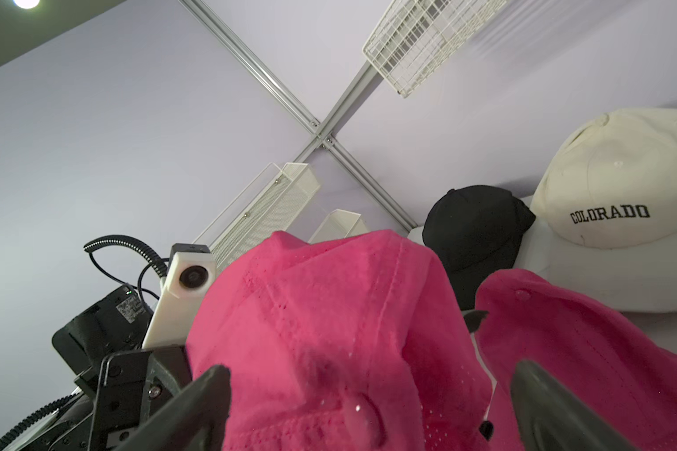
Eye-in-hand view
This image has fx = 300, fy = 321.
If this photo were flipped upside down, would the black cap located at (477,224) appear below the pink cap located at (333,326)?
Yes.

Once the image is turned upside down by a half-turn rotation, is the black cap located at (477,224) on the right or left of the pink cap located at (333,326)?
Left.

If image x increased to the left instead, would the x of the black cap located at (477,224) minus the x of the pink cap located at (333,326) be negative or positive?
Negative.

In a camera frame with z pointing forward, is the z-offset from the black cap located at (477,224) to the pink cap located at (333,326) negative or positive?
Negative.

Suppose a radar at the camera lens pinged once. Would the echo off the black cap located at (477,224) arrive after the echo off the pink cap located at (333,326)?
Yes.

